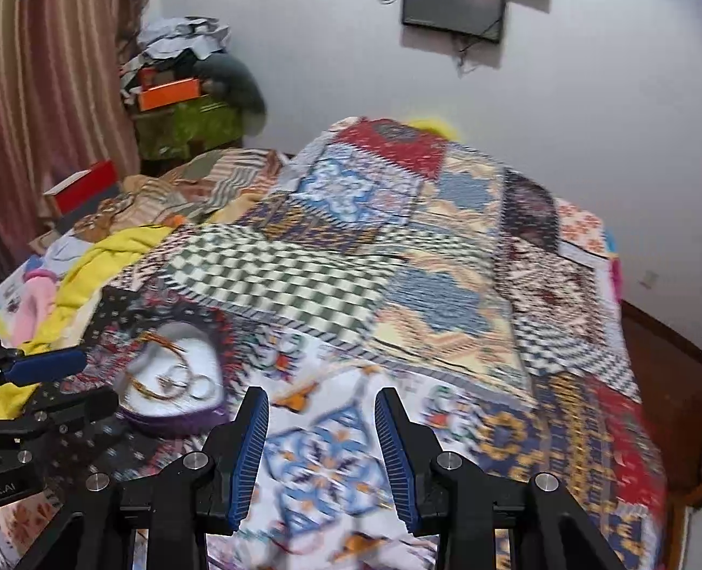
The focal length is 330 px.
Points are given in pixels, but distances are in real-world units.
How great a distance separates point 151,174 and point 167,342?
1744 millimetres

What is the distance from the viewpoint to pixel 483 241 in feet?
1.886

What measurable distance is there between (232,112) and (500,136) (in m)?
1.301

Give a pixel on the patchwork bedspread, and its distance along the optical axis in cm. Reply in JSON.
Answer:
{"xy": [355, 294], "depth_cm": 32.9}

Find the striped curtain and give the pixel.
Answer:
(14,93)

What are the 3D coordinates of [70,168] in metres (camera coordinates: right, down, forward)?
(-1.419, -0.661, 1.200)

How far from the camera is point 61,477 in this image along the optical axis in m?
0.157

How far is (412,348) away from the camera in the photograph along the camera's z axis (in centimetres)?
28.9

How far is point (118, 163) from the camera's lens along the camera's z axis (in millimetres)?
1393

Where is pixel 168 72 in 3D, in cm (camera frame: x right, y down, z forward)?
(-79.2, -100.9, 113.4)

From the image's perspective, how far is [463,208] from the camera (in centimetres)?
61.8

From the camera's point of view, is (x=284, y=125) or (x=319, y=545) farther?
(x=284, y=125)

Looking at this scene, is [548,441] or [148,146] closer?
[548,441]

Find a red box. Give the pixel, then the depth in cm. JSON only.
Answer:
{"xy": [85, 186], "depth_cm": 86.1}

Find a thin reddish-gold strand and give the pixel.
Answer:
[161, 341]

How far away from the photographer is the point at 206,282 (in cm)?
34.3

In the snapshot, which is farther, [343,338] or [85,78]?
[85,78]

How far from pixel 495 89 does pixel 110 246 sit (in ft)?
4.577

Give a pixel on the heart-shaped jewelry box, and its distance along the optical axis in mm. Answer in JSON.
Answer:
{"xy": [174, 384], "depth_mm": 233}

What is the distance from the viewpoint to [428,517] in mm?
62

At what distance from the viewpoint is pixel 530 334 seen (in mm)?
389

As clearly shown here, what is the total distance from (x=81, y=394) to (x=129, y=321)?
0.608 feet
